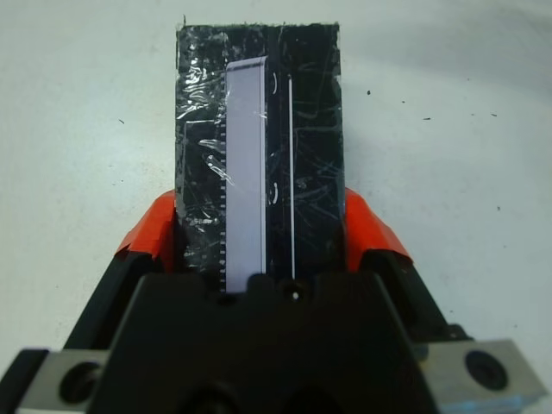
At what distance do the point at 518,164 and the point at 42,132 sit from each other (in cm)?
22.4

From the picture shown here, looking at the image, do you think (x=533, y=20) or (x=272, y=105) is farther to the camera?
(x=533, y=20)

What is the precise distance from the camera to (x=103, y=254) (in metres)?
0.106

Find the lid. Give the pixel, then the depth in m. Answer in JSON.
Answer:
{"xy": [260, 165], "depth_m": 0.091}

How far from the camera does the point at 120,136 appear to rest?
0.389ft

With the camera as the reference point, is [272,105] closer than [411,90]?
Yes

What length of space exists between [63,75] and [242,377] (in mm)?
158

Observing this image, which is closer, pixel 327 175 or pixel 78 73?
pixel 327 175

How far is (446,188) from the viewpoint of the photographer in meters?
0.117

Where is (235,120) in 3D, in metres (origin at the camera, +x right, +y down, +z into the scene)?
(-0.009, -0.034, 0.092)

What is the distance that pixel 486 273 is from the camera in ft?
0.353

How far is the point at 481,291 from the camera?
0.347 feet

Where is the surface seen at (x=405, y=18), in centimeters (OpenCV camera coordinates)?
(8.1, -11.0, 14.1)

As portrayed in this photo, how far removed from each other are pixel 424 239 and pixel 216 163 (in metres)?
0.093

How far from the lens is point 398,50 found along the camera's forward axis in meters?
0.135

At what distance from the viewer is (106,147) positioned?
117 millimetres

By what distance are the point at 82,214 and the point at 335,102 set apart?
11.1 cm

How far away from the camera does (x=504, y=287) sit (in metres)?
0.106
